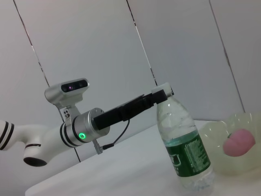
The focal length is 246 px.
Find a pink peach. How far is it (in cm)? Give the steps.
Location: (238, 143)
Opposite edges: (227, 155), (250, 131)
Apparent span = √((250 − 227)² + (155 − 131)²) = 33 px
Real span ≈ 6.6 cm
Depth = focal length × real span / apparent span = 246 × 6.6 / 33 = 49.2 cm
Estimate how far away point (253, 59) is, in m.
0.600
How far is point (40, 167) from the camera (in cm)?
86.9
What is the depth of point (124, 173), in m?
0.642
